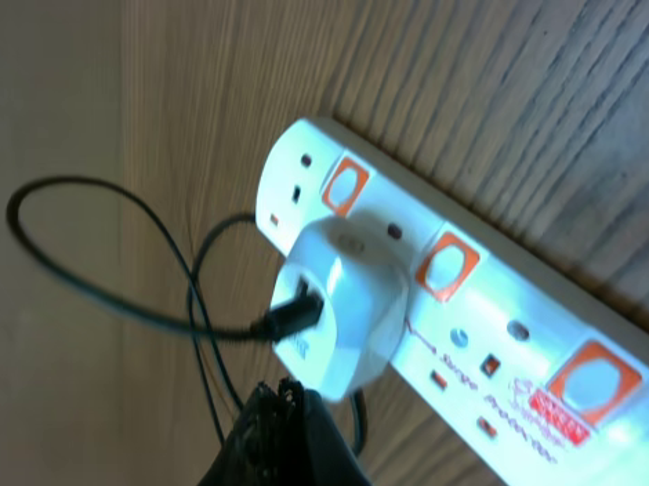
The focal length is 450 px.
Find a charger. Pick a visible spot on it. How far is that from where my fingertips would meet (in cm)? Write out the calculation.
Where the fingertips would meet: at (294, 410), depth ≈ 9.5 cm
Charger: at (341, 268), depth ≈ 15.0 cm
Ahead = object depth - fingertip depth = 15.0 - 9.5 = 5.5 cm
Right of the fingertips ≈ 1.6 cm
Down from the fingertips ≈ -2.7 cm
Straight-line distance = √(ahead² + right² + down²) = √(5.5² + 1.6² + (-2.7)²) = 6.3 cm
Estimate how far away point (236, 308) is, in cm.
33.5
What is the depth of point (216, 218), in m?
0.33
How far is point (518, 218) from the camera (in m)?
0.16
